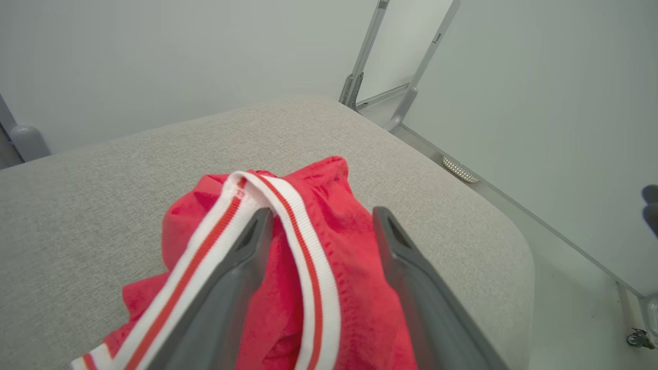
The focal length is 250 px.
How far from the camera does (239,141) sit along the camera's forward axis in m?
0.31

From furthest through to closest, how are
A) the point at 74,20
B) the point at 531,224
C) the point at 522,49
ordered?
1. the point at 531,224
2. the point at 522,49
3. the point at 74,20

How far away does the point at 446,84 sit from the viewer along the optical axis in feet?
3.13

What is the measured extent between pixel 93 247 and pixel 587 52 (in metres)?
1.14

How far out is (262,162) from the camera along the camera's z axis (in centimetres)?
29.2

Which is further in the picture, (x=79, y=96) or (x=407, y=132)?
(x=407, y=132)

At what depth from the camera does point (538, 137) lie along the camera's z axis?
2.819 ft

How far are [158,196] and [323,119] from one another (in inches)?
10.91

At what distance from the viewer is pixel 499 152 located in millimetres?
956

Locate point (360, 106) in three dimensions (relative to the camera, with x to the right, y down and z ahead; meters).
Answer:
(0.155, -0.451, 1.239)

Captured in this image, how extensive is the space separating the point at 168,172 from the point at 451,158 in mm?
1093

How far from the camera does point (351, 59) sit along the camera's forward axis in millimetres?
918

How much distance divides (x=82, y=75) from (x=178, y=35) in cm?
18.2

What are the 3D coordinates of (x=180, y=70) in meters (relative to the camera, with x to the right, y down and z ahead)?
(-0.316, -0.272, 0.520)

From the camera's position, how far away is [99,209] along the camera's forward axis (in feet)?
0.65

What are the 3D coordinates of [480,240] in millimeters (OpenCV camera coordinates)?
(200, 56, 325)

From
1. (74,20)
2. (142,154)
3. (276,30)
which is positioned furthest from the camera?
(276,30)

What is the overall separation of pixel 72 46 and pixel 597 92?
4.153ft

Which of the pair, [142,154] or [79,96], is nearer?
[142,154]

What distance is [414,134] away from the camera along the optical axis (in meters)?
1.13

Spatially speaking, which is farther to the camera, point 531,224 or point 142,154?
point 531,224

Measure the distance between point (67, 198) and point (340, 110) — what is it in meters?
0.40

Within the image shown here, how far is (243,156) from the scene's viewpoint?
11.46 inches
